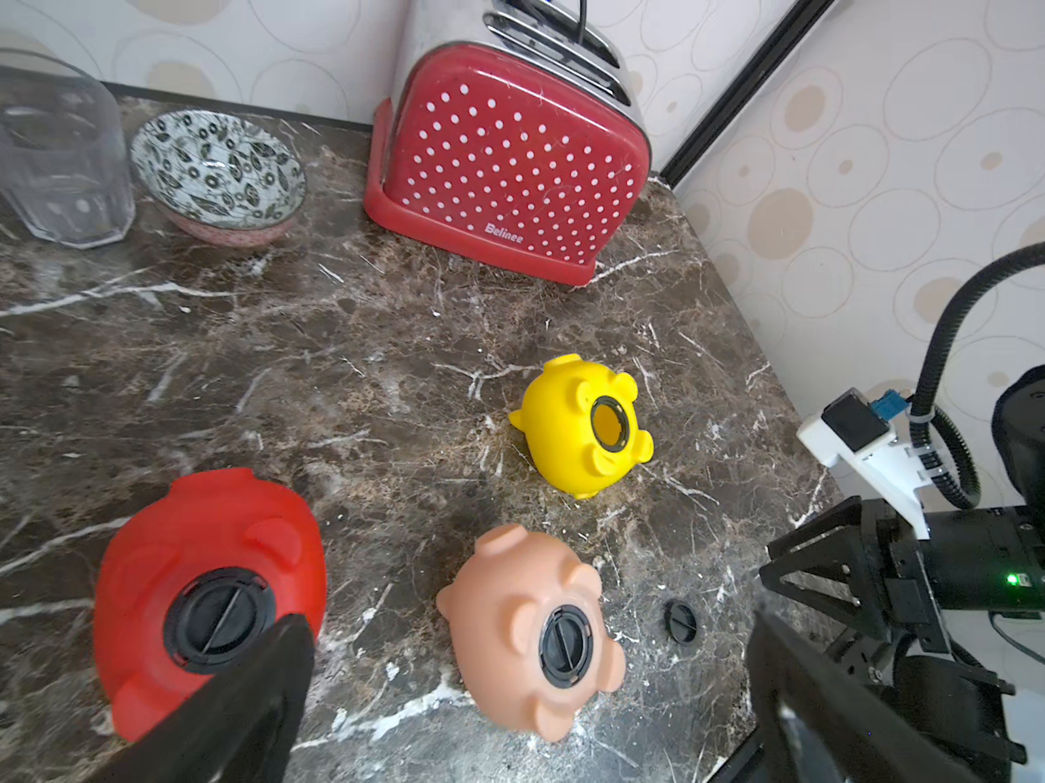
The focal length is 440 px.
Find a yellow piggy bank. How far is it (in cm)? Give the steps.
Position in the image: (589, 442)
Opposite edges: (547, 363), (619, 478)
Span in pixels = sqrt((619 - 547)^2 + (478 - 363)^2) = 136 px
True span ≈ 11.2 cm
Depth = focal length * true span / span in pixels = 440 * 11.2 / 136 = 36.2 cm
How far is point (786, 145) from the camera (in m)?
0.72
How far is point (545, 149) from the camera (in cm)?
39.9
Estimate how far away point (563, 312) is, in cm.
54.6
